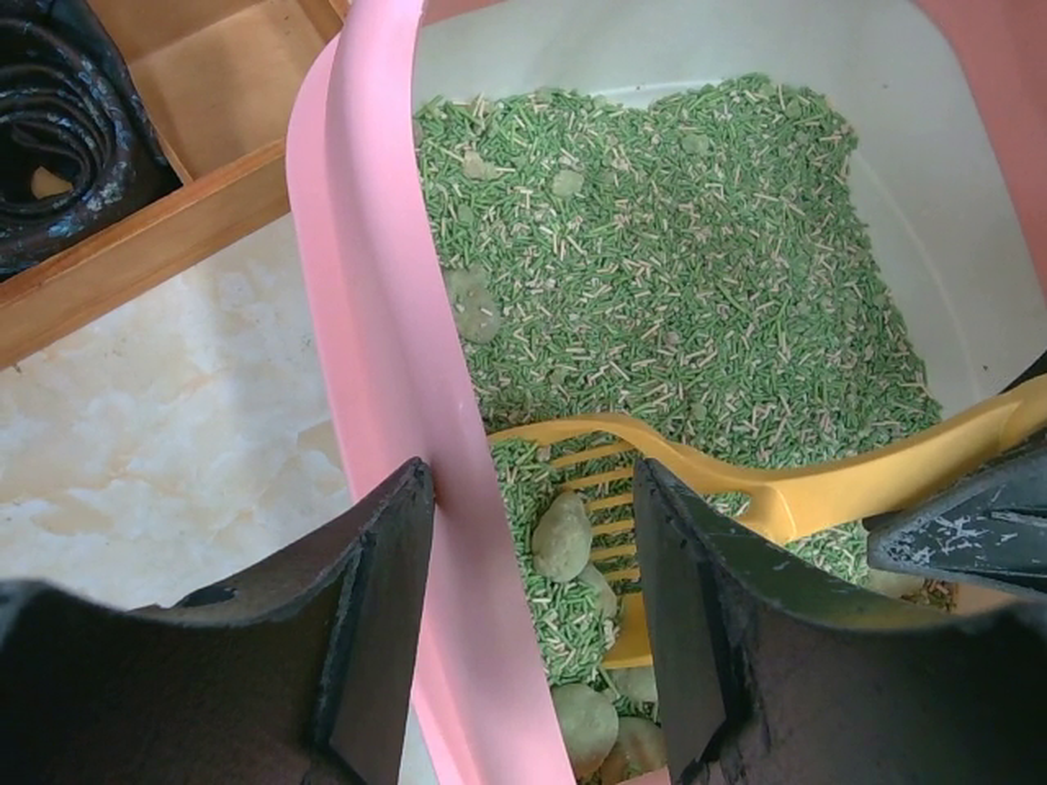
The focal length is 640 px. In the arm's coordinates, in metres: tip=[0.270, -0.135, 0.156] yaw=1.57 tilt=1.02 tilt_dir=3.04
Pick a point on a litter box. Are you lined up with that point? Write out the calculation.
Litter box: pixel (951, 162)
Going straight down, the gripper lands at: (491, 479)
Offset right in the image ≈ 0.199 m
Offset up in the image ≈ 0.138 m
Image right, in the arm's axes = (cos(yaw), sin(yaw)) = (cos(1.57), sin(1.57)) = (0.001, 1.000)
Image up, in the arm's axes = (-sin(yaw), cos(yaw)) = (-1.000, 0.001)
Move = offset right × image right + offset up × image up = 0.199 × (0.001, 1.000) + 0.138 × (-1.000, 0.001) = (-0.138, 0.199) m
Goal = tip + move = (0.270, -0.135) + (-0.138, 0.199) = (0.132, 0.064) m
Distance to move = √((-0.138)² + 0.199²) = 0.242 m
Lined up (within 0.02 m)? 0.242 ≥ 0.02, so no
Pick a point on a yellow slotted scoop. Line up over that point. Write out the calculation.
Yellow slotted scoop: pixel (794, 502)
Going straight down, the gripper lands at: (491, 479)
Offset right in the image ≈ 0.087 m
Offset up in the image ≈ -0.008 m
Image right, in the arm's axes = (cos(yaw), sin(yaw)) = (cos(1.57), sin(1.57)) = (0.001, 1.000)
Image up, in the arm's axes = (-sin(yaw), cos(yaw)) = (-1.000, 0.001)
Move = offset right × image right + offset up × image up = 0.087 × (0.001, 1.000) + (-0.008) × (-1.000, 0.001) = (0.008, 0.087) m
Goal = tip + move = (0.270, -0.135) + (0.008, 0.087) = (0.278, -0.048) m
Distance to move = √(0.008² + 0.087²) = 0.087 m
Lined up already (within 0.02 m)? 0.087 ≥ 0.02, so no
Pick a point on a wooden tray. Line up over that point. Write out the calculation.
Wooden tray: pixel (220, 66)
Going straight down, the gripper lands at: (491, 479)
Offset right in the image ≈ -0.120 m
Offset up in the image ≈ 0.180 m
Image right, in the arm's axes = (cos(yaw), sin(yaw)) = (cos(1.57), sin(1.57)) = (0.001, 1.000)
Image up, in the arm's axes = (-sin(yaw), cos(yaw)) = (-1.000, 0.001)
Move = offset right × image right + offset up × image up = -0.120 × (0.001, 1.000) + 0.180 × (-1.000, 0.001) = (-0.180, -0.120) m
Goal = tip + move = (0.270, -0.135) + (-0.180, -0.120) = (0.090, -0.255) m
Distance to move = √((-0.180)² + (-0.120)²) = 0.216 m
Lined up already (within 0.02 m)? 0.216 ≥ 0.02, so no
